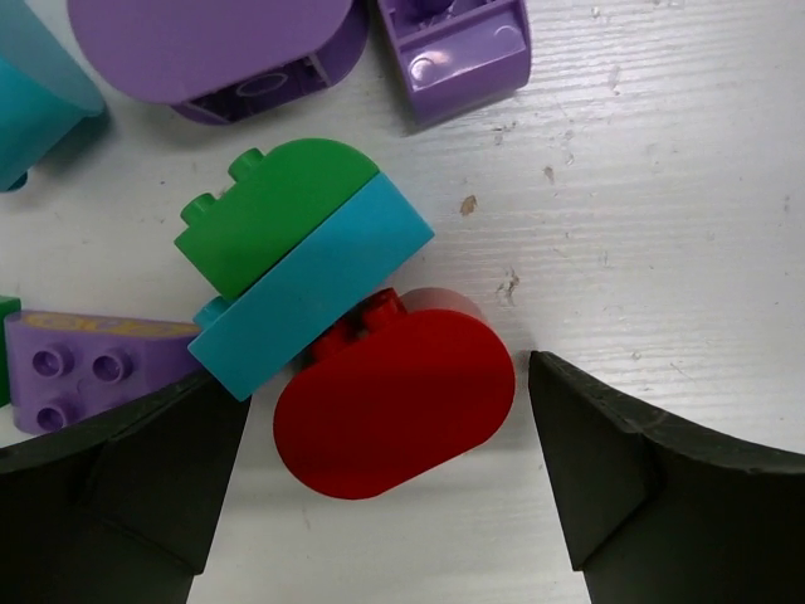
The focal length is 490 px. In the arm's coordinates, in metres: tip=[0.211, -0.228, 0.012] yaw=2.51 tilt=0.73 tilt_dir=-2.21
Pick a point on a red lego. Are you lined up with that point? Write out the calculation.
Red lego: pixel (393, 409)
Spot straight below the gripper: (386, 362)
Gap right in the picture ≈ 0.003 m
Gap up in the picture ≈ -0.004 m
Picture right, in the arm's axes = (cos(yaw), sin(yaw)) = (cos(2.51), sin(2.51)) = (-0.807, 0.590)
Picture up, in the arm's axes = (-sin(yaw), cos(yaw)) = (-0.590, -0.807)
Move = gap right * picture right + gap up * picture up = 0.003 * (-0.807, 0.590) + (-0.004) * (-0.590, -0.807) = (0.000, 0.005) m
Goal = tip + move = (0.211, -0.228) + (0.000, 0.005) = (0.211, -0.223) m
Length of the move = sqrt(0.000^2 + 0.005^2) = 0.005 m
Lined up (within 0.02 m)? 0.005 < 0.02, so yes
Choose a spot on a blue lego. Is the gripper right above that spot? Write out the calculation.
Blue lego: pixel (315, 303)
Spot straight below the gripper: (386, 362)
Gap right in the picture ≈ -0.015 m
Gap up in the picture ≈ 0.022 m
Picture right, in the arm's axes = (cos(yaw), sin(yaw)) = (cos(2.51), sin(2.51)) = (-0.807, 0.590)
Picture up, in the arm's axes = (-sin(yaw), cos(yaw)) = (-0.590, -0.807)
Move = gap right * picture right + gap up * picture up = -0.015 * (-0.807, 0.590) + 0.022 * (-0.590, -0.807) = (-0.001, -0.027) m
Goal = tip + move = (0.211, -0.228) + (-0.001, -0.027) = (0.210, -0.255) m
Length of the move = sqrt((-0.001)^2 + (-0.027)^2) = 0.027 m
Lined up (within 0.02 m)? 0.027 >= 0.02, so no
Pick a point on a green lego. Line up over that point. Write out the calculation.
Green lego: pixel (269, 208)
Spot straight below the gripper: (386, 362)
Gap right in the picture ≈ -0.024 m
Gap up in the picture ≈ 0.045 m
Picture right, in the arm's axes = (cos(yaw), sin(yaw)) = (cos(2.51), sin(2.51)) = (-0.807, 0.590)
Picture up, in the arm's axes = (-sin(yaw), cos(yaw)) = (-0.590, -0.807)
Move = gap right * picture right + gap up * picture up = -0.024 * (-0.807, 0.590) + 0.045 * (-0.590, -0.807) = (-0.007, -0.050) m
Goal = tip + move = (0.211, -0.228) + (-0.007, -0.050) = (0.204, -0.278) m
Length of the move = sqrt((-0.007)^2 + (-0.050)^2) = 0.050 m
Lined up already (within 0.02 m)? 0.050 >= 0.02, so no
